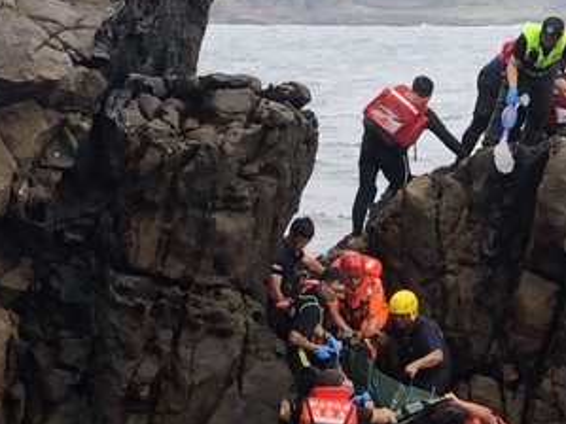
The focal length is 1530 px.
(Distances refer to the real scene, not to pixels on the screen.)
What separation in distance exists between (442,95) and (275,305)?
110 feet

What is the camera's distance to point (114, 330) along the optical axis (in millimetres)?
16414

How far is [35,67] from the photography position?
15.7 meters

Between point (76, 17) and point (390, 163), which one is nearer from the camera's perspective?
point (76, 17)

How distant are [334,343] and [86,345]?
2833 mm

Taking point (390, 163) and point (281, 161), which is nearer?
point (281, 161)

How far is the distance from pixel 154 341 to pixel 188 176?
1.81 meters

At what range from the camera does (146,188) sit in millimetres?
16292

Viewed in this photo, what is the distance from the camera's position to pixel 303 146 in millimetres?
17310

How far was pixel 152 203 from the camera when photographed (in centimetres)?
1638

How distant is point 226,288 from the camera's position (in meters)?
16.8

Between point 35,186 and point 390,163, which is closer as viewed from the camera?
point 35,186

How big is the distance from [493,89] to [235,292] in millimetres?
5220

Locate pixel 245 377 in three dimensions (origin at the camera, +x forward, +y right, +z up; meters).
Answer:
(16.84, -0.42, -1.83)

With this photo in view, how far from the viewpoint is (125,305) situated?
1639 centimetres

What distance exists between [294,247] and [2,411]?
4193mm

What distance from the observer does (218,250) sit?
54.5ft

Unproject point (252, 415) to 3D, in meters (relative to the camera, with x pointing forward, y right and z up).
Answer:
(16.86, -0.34, -2.25)

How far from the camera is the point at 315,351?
56.5ft

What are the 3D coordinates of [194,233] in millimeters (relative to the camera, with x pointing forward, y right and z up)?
(16528, -956, -236)

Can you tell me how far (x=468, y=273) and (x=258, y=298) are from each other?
3.07 metres
